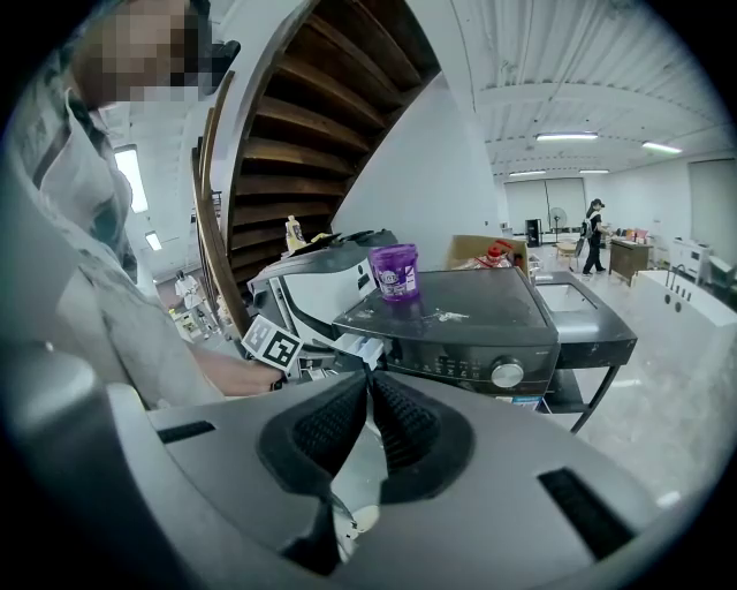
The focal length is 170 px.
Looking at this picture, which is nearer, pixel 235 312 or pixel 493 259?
pixel 493 259

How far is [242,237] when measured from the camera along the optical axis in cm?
142.6

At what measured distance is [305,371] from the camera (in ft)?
1.086

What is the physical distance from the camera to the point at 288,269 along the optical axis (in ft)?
2.653

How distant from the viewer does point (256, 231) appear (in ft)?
5.065

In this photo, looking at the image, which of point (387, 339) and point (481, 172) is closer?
point (387, 339)

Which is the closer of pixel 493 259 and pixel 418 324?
pixel 418 324

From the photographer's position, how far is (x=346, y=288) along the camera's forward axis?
0.848 m

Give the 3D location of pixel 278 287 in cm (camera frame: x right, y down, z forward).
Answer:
(-47.8, -0.6, 84.2)

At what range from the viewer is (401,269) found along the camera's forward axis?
56.2cm

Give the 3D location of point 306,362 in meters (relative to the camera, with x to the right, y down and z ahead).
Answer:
(-0.127, 0.149, 0.324)

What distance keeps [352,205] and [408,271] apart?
1.727 metres

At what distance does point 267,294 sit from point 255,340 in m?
0.737

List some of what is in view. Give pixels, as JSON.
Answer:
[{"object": "wooden staircase", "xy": [288, 126]}]

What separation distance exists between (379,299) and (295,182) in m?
1.493

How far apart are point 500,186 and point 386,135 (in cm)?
480.2

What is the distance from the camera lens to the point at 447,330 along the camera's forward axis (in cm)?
38.0

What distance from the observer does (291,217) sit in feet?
3.223
